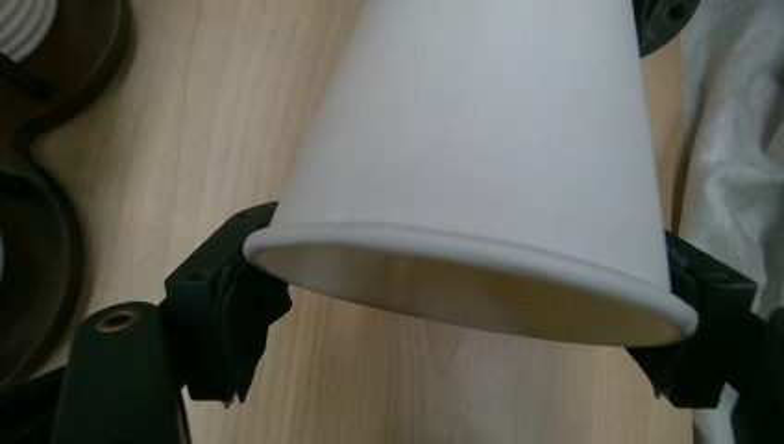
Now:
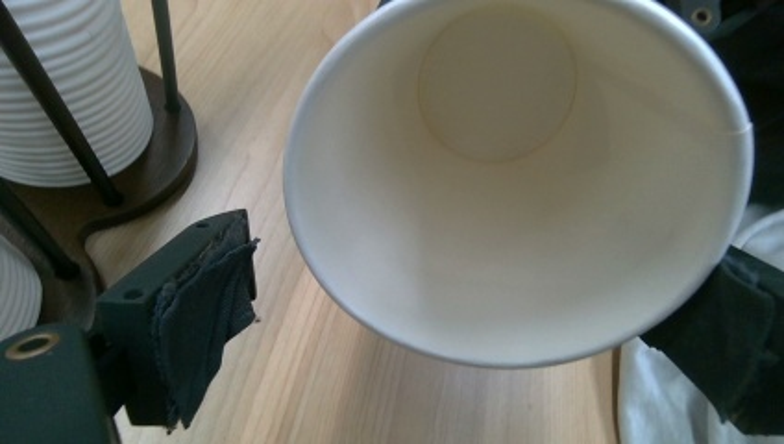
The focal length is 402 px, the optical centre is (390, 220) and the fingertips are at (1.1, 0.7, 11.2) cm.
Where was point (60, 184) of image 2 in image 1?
out of view
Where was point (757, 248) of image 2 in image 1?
out of view
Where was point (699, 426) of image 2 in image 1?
[773, 254]
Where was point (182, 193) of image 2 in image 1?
[128, 67]
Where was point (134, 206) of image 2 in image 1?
[70, 94]
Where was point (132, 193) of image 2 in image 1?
[60, 79]
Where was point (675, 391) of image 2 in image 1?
[748, 220]
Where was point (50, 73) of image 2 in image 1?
out of view
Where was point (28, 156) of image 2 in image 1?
out of view
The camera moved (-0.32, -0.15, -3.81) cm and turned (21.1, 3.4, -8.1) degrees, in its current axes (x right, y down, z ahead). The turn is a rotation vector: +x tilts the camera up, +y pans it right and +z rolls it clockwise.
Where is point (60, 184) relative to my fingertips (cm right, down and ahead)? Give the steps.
Match in image 1: out of view, so can't triangulate
Depth ≈ 18.2 cm
Right of the camera ≈ -15.1 cm
Down from the camera ≈ -1.7 cm
From the fingertips = (right, down, depth) - fingertips = (-15.1, -1.7, 18.2) - (1.1, 0.7, 11.2) = (-16.2, -2.4, 7.0) cm
Between the fingers? no
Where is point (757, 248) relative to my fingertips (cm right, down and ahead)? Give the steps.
Match in image 1: out of view, so can't triangulate
Depth ≈ 23.6 cm
Right of the camera ≈ 21.8 cm
Down from the camera ≈ 1.7 cm
From the fingertips = (right, down, depth) - fingertips = (21.8, 1.7, 23.6) - (1.1, 0.7, 11.2) = (20.7, 1.0, 12.4) cm
Between the fingers? no
